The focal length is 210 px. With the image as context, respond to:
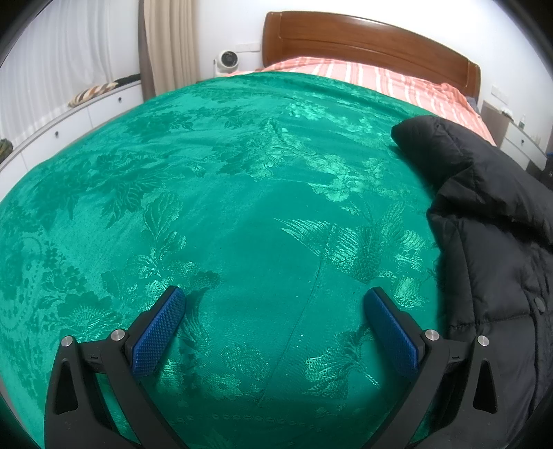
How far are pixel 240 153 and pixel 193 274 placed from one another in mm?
146

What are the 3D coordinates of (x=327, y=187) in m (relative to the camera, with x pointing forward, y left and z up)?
(0.176, -0.044, 0.036)

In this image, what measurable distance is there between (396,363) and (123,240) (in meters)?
0.178

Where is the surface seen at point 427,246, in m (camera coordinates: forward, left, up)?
(0.132, -0.115, -0.013)

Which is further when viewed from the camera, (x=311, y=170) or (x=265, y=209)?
(x=311, y=170)

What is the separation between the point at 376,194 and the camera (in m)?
0.173

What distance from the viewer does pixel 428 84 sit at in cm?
99.8

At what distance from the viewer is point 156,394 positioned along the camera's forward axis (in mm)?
65

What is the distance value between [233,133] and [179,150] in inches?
2.86

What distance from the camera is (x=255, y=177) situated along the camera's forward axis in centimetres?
18.2

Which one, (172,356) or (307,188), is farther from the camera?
(307,188)

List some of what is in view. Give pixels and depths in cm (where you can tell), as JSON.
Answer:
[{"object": "black quilted puffer jacket", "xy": [498, 242]}, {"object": "green floral bedspread", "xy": [242, 193], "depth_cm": 16.5}, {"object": "wooden headboard", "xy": [363, 41]}]

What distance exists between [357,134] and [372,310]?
0.267 meters

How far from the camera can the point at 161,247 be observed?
125 millimetres

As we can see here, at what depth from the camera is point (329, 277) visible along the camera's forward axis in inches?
4.53

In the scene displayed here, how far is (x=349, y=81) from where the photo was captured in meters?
0.954

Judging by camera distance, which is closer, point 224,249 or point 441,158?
point 224,249

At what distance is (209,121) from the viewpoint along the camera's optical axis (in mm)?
293
